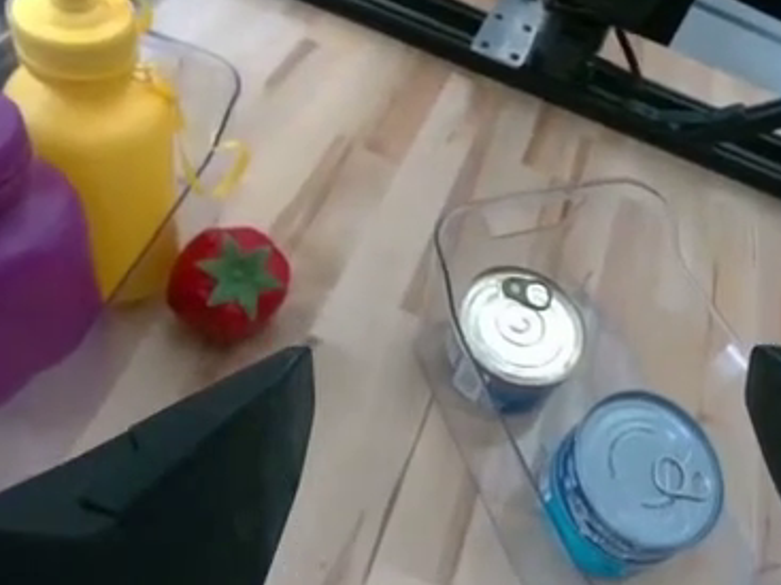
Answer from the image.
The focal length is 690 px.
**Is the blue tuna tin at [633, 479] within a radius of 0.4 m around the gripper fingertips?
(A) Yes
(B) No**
(A)

